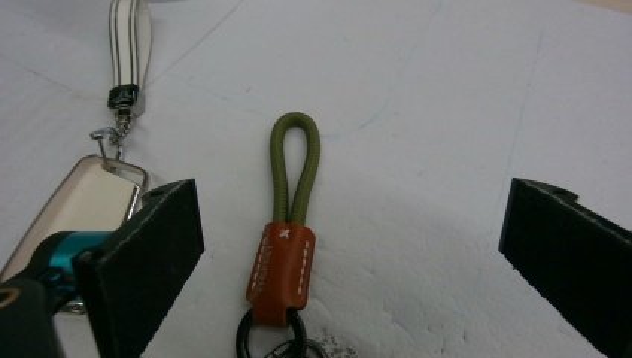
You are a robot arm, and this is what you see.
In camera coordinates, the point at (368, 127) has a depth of 17.5 cm.
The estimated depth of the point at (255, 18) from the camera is 22.4 cm.
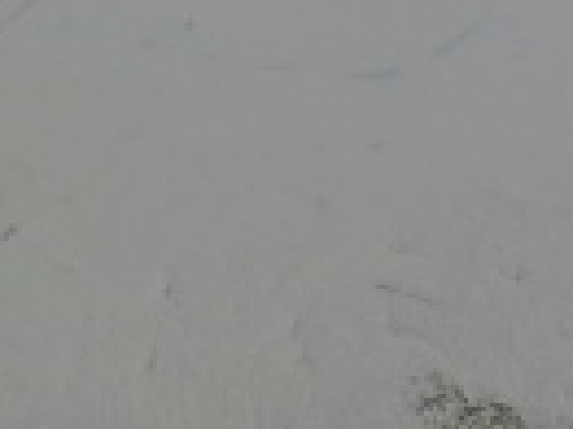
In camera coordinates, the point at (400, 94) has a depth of 23.5 cm.
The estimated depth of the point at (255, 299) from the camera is 19.0 cm.
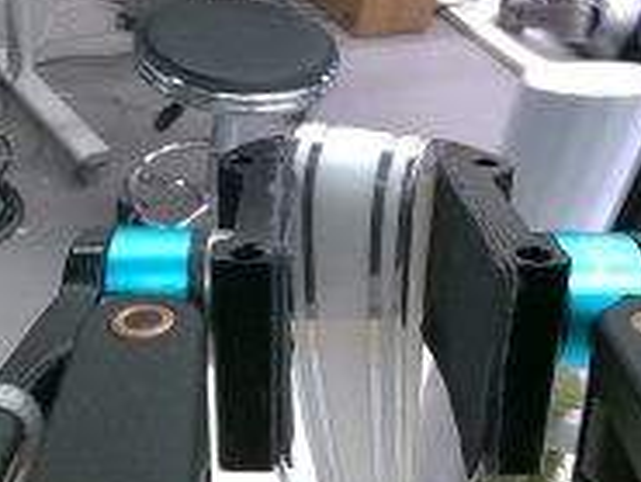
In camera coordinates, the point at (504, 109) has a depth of 208.5 cm.
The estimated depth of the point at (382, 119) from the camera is 193.7 cm.
